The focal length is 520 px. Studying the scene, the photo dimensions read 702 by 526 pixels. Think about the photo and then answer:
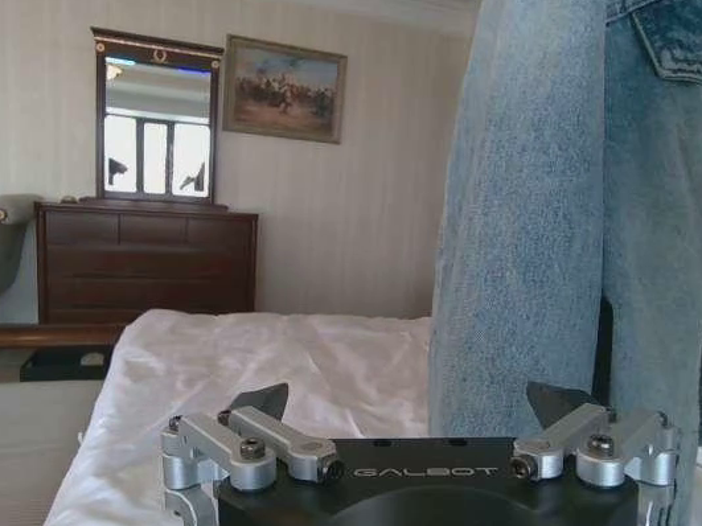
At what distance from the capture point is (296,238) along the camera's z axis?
3.723m

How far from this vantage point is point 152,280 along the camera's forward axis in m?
3.068

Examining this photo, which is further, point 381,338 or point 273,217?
point 273,217

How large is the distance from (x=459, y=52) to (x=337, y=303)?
2061 millimetres

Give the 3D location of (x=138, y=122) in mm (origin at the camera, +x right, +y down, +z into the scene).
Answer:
(-1320, -873, 3337)

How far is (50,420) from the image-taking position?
1295mm

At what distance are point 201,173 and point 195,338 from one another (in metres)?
2.261

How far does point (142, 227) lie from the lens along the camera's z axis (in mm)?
3025

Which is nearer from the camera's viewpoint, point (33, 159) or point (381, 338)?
point (381, 338)

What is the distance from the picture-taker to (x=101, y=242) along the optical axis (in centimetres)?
297.4

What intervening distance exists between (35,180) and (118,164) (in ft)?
1.583

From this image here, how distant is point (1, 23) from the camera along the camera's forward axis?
309.0 centimetres

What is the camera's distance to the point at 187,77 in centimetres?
336.8

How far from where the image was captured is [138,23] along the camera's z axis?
3263 millimetres

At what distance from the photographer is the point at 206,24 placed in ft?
11.012

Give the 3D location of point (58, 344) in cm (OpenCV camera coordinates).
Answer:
(-88.4, 24.9, 162.2)

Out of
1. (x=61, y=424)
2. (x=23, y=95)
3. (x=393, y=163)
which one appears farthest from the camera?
(x=393, y=163)

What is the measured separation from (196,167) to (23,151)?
0.982 meters

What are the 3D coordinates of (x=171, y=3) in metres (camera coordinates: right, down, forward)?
(-1.097, -1.590, 3.283)

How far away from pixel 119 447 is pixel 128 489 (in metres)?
0.136

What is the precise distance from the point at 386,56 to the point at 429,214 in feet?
3.872

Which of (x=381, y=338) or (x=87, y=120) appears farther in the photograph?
(x=87, y=120)

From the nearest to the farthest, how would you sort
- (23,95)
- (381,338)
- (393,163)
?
(381,338) < (23,95) < (393,163)
